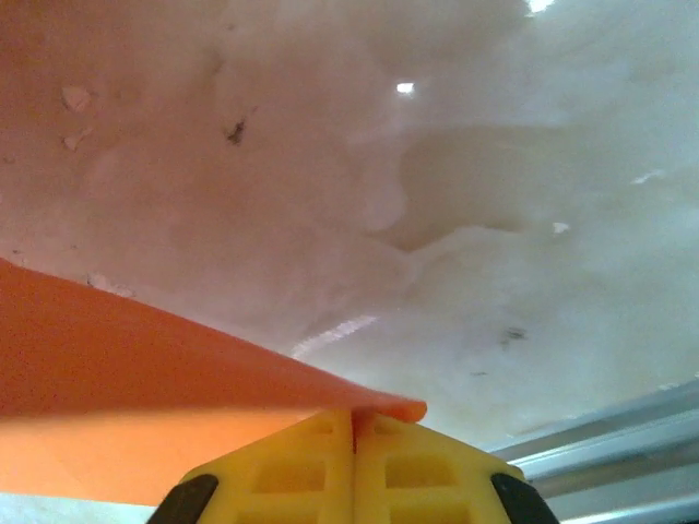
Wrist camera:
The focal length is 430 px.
<question>Tell me if the metal rail at column 612, row 437 is nearer to the camera than 200mm. (yes/no)</question>
<answer>yes</answer>
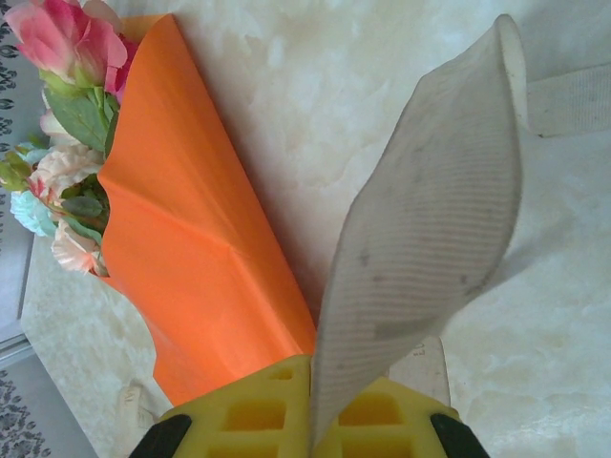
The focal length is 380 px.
<question>Tell me if the paper at column 191, row 259 is nearer to the camera than 600mm. (yes/no)</question>
<answer>yes</answer>
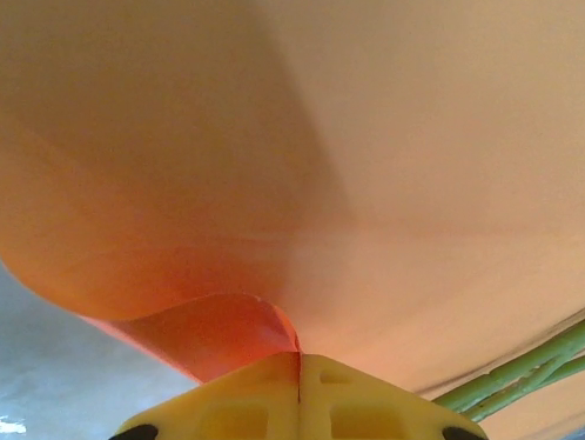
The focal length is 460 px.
<question>Tell me if the surface at column 466, row 117 is nearer to the camera than 170mm. (yes/no)</question>
<answer>yes</answer>
